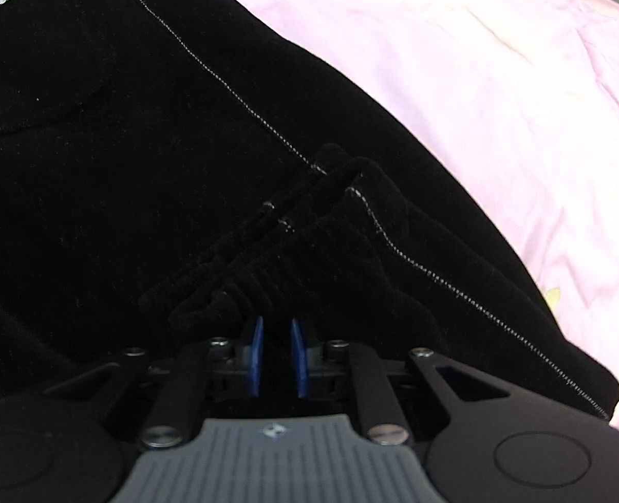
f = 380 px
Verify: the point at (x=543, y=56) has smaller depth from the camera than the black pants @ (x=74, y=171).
No

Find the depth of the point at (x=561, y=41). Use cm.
That's 42.4 cm.

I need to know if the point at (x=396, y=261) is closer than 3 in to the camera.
No

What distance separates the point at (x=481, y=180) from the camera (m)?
I'd say 0.244 m.

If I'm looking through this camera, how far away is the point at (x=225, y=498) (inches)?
The point at (x=225, y=498) sits about 1.7 in away.

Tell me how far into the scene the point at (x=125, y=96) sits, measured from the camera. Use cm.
About 16.8 cm from the camera.

